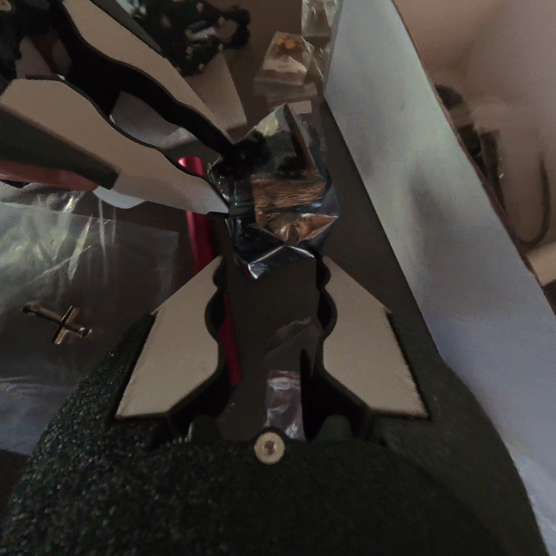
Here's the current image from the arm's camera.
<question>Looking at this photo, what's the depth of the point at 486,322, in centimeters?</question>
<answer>The camera is 13.0 centimeters from the point at 486,322.</answer>
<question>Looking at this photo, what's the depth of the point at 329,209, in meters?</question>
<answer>The point at 329,209 sits about 0.136 meters away.</answer>
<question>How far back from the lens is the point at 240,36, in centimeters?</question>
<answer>The camera is 22.0 centimeters from the point at 240,36.</answer>
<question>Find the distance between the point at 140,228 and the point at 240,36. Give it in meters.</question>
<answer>That's roughly 0.182 meters.</answer>
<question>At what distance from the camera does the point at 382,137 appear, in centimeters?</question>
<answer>The depth is 16.2 centimeters.</answer>
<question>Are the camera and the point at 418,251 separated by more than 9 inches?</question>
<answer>nope</answer>
